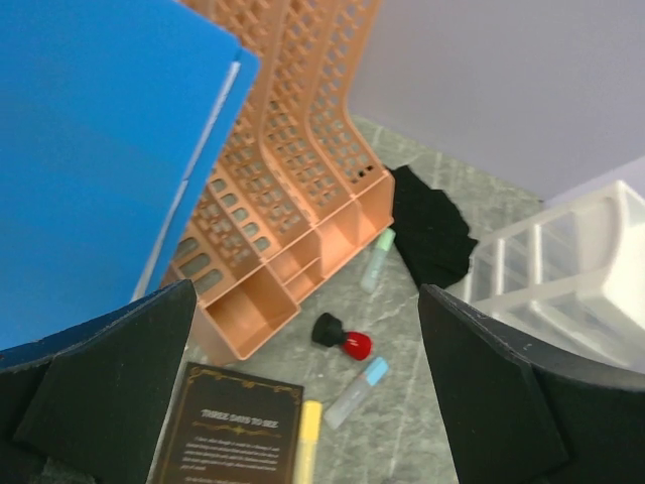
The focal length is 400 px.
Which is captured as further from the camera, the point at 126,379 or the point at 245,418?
the point at 245,418

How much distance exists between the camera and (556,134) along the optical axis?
749mm

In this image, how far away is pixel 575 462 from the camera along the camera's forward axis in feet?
0.202

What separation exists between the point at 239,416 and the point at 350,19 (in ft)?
1.559

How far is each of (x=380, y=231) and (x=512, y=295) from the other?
0.219 meters

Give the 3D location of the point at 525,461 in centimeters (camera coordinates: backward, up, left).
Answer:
(-7.4, -4.1, -3.9)

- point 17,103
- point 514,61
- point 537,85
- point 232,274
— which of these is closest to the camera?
point 17,103

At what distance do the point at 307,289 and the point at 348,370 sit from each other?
0.123 meters

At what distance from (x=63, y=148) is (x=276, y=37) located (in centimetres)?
20.6

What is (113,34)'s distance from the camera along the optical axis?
0.224 meters

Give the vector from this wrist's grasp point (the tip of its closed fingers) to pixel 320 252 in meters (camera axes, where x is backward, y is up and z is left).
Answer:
(-0.330, 0.008, -0.006)

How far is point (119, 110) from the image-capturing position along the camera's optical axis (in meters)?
0.243

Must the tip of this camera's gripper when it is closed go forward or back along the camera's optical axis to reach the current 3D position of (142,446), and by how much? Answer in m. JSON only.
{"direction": "back", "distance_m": 0.041}

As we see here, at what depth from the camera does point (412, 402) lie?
55.7 centimetres

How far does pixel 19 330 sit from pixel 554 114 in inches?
32.44

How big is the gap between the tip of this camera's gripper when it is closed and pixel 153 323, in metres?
0.055

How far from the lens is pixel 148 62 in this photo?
0.231 m

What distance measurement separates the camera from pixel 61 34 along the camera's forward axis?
22.4cm

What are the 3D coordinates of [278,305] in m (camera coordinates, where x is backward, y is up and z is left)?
(-0.443, -0.068, 0.048)

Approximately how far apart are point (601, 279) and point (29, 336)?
0.607 m

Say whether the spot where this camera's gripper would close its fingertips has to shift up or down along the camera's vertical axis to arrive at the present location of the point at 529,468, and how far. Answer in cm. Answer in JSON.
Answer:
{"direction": "down", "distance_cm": 2.4}

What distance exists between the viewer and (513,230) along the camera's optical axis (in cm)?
66.1

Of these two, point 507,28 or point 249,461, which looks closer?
point 249,461

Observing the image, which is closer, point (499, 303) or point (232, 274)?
point (232, 274)

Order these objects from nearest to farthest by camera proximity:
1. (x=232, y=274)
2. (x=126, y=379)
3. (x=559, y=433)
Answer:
(x=559, y=433) → (x=126, y=379) → (x=232, y=274)

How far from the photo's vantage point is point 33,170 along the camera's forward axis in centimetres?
26.1

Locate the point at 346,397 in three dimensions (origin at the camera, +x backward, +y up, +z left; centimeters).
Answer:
(-49.5, -19.3, -3.2)
